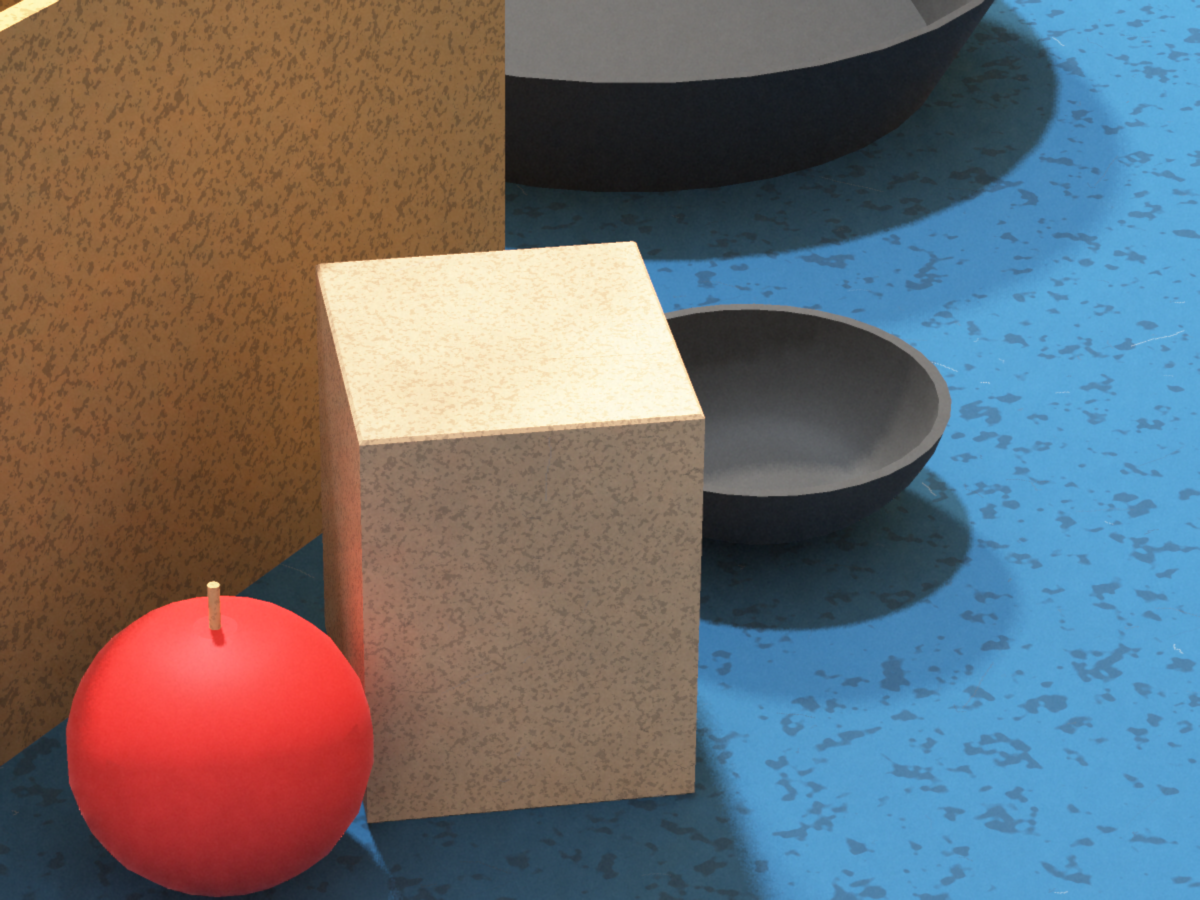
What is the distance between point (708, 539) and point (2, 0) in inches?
9.66

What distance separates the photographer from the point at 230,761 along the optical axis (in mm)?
817

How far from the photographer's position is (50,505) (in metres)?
0.88

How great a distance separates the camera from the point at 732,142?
3.675ft

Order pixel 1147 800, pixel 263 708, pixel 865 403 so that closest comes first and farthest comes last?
pixel 263 708, pixel 1147 800, pixel 865 403

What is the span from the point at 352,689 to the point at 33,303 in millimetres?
106

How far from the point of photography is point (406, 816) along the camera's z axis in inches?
34.43

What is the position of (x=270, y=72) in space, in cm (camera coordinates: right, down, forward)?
(-7.3, -8.4, 90.2)

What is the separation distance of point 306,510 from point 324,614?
33 millimetres

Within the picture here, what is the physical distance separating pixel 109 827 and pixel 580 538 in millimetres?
114

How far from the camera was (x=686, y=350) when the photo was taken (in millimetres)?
1015

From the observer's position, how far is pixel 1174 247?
1110mm

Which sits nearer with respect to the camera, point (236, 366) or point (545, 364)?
point (545, 364)

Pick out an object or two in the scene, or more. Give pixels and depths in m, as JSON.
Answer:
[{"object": "bowl", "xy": [804, 418], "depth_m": 1.013}]

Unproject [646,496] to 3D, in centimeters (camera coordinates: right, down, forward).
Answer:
(1.0, 1.0, 84.4)

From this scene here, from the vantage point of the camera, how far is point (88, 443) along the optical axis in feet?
2.90

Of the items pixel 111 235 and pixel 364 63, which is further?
pixel 364 63

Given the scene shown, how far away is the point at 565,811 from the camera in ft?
2.89
